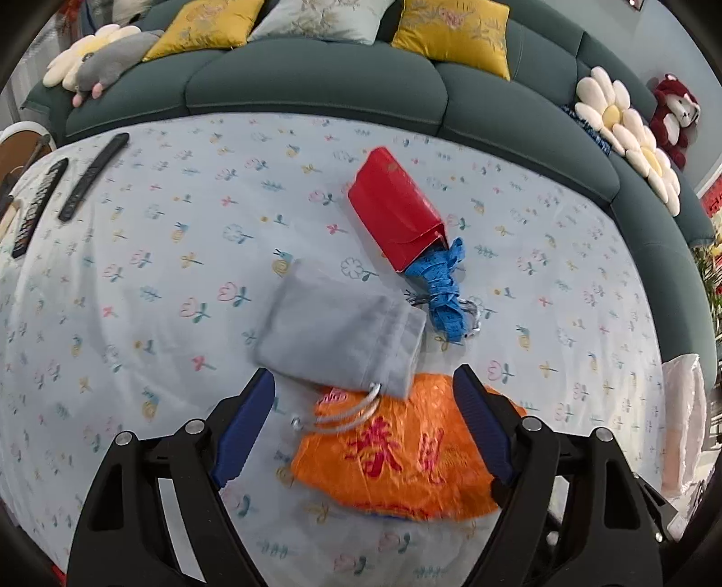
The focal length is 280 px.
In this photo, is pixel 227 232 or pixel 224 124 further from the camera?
pixel 224 124

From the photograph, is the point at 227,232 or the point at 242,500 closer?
the point at 242,500

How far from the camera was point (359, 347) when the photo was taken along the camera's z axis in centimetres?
15.1

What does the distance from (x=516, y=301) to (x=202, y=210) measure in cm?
27.5

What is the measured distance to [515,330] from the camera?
7.64 inches

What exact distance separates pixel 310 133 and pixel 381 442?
295 mm

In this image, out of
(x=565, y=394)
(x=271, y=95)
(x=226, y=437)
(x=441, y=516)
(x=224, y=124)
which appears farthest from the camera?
(x=271, y=95)

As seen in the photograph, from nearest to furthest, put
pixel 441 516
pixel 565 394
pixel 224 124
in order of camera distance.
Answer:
pixel 441 516 < pixel 565 394 < pixel 224 124

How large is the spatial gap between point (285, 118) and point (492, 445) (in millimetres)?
357

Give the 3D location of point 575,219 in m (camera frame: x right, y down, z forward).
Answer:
(0.290, -0.101, 0.287)

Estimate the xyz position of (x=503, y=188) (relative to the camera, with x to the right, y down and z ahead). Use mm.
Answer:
(164, -122, 276)

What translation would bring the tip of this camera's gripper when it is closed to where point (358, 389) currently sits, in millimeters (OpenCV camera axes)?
(-1, 13, 2)

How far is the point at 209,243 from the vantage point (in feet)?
0.614

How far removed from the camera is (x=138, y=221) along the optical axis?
18.5cm

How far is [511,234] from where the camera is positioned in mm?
242

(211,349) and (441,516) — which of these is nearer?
(441,516)

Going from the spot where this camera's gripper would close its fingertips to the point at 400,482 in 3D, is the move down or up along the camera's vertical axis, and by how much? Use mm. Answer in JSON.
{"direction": "down", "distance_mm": 62}

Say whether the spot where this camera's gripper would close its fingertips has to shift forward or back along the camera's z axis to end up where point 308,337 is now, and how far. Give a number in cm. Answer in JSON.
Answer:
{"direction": "forward", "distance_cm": 2.6}

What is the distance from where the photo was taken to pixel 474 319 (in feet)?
0.633

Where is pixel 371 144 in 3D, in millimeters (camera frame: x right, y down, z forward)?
(10, -162, 272)

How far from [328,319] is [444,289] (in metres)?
0.078

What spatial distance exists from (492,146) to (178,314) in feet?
2.440

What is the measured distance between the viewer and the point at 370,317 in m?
0.167

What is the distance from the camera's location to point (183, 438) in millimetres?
63

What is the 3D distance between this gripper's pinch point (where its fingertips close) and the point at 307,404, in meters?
0.048

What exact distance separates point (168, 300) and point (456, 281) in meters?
0.214

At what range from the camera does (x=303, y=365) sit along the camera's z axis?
0.148 m
